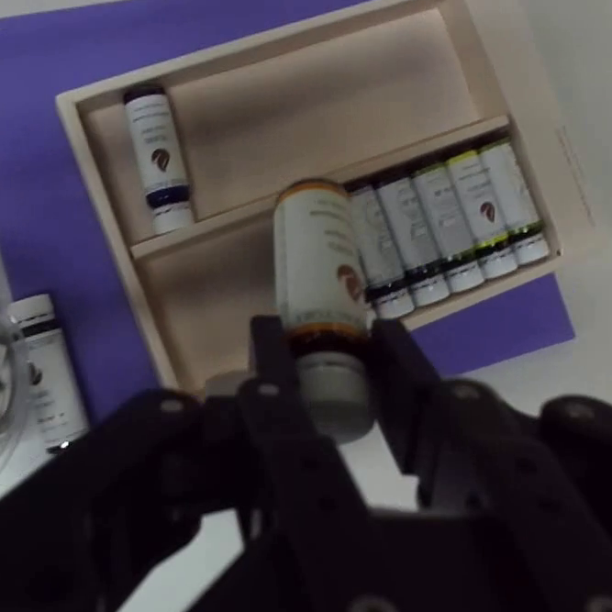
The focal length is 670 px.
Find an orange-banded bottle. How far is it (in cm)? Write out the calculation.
Pixel: (317, 256)
Edges: (279, 314), (365, 308)
Size in the image = √((365 − 279)² + (314 − 308)²) = 86 px
Actual size ≈ 2.2 cm
Depth = focal length × actual size ÷ size in the image = 670 × 2.2 ÷ 86 = 17.1 cm
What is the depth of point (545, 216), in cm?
40.5
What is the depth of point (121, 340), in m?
0.365
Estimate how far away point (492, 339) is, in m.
0.413
